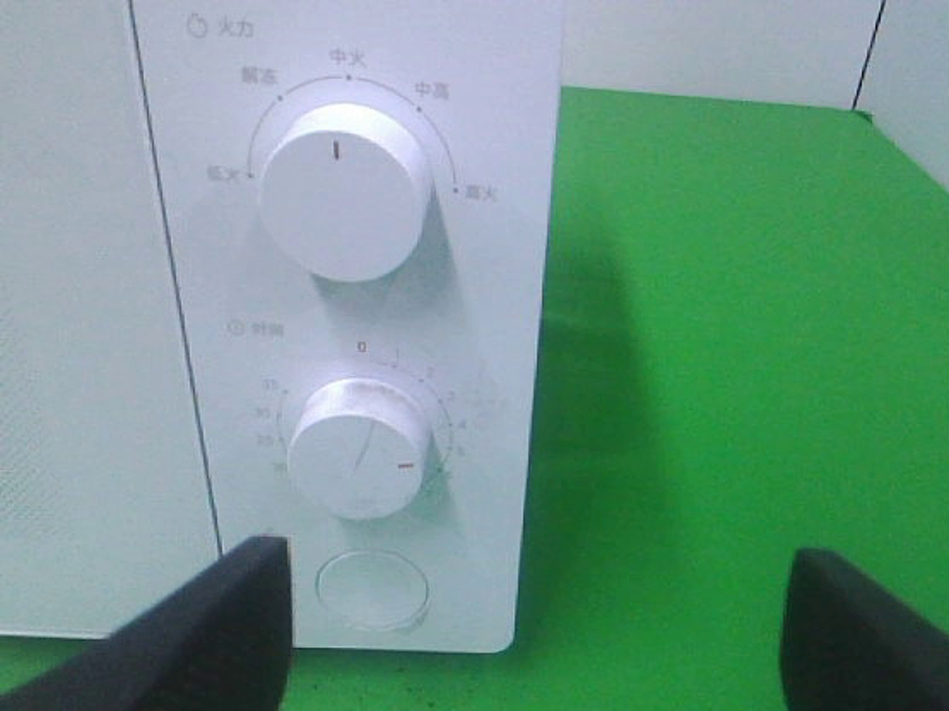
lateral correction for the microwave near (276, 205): Left
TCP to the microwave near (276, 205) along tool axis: 94 millimetres
